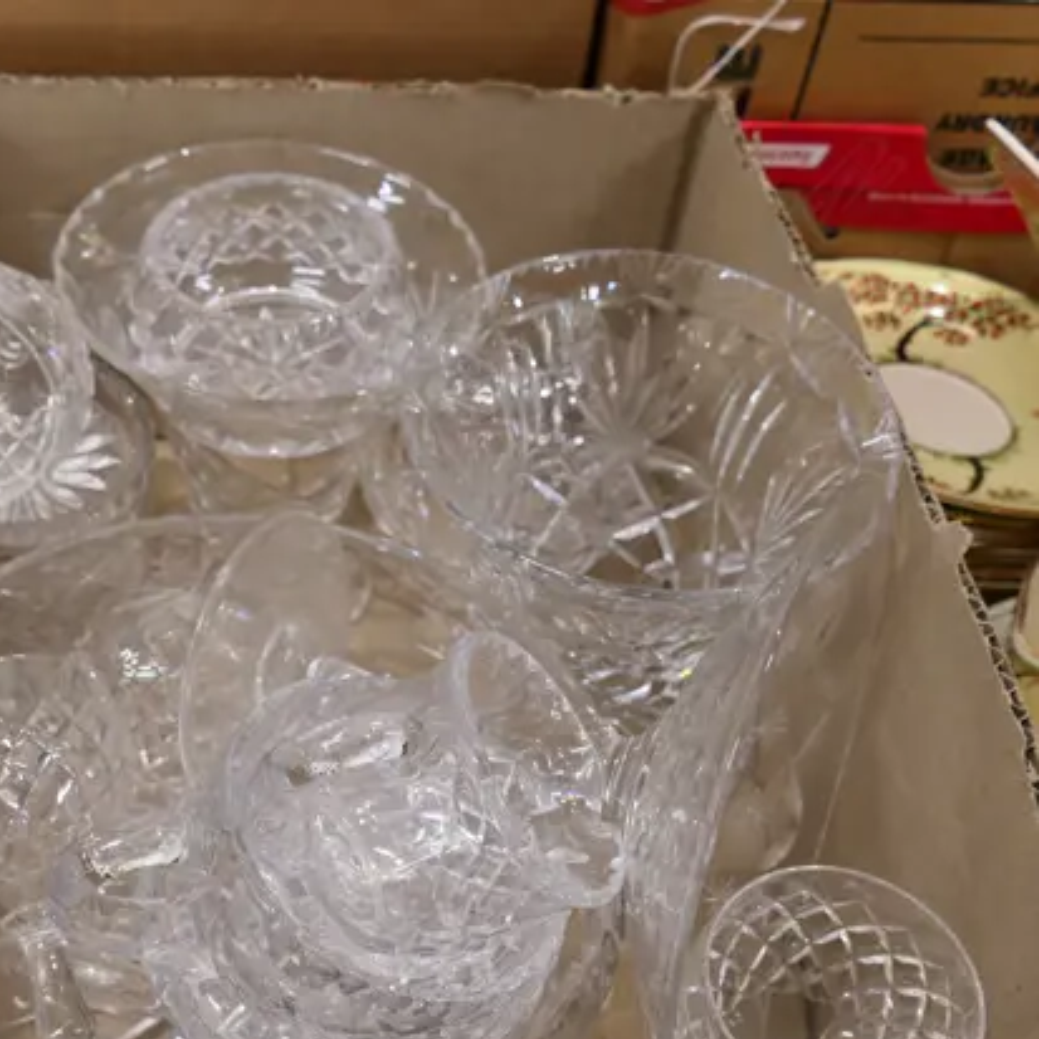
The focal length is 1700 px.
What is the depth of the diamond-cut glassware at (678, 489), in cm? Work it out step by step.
Opposite edges: (460, 300), (825, 630)
True size ≈ 16.8 cm
Size in pixels = √((825 − 460)² + (630 − 300)²) = 492 px
Depth = focal length × true size ÷ size in pixels = 1700 × 16.8 ÷ 492 = 58.0 cm
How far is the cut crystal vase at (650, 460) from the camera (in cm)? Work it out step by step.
Opposite edges: (460, 301), (784, 619)
True size ≈ 15.5 cm
Size in pixels = √((784 − 460)² + (619 − 301)²) = 454 px
Depth = focal length × true size ÷ size in pixels = 1700 × 15.5 ÷ 454 = 58.0 cm
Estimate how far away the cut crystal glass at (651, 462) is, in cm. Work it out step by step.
Opposite edges: (500, 272), (816, 588)
True size ≈ 15.3 cm
Size in pixels = √((816 − 500)² + (588 − 272)²) = 447 px
Depth = focal length × true size ÷ size in pixels = 1700 × 15.3 ÷ 447 = 58.2 cm
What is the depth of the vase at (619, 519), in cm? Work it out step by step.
Opposite edges: (482, 283), (800, 594)
True size ≈ 15.2 cm
Size in pixels = √((800 − 482)² + (594 − 283)²) = 445 px
Depth = focal length × true size ÷ size in pixels = 1700 × 15.2 ÷ 445 = 58.1 cm
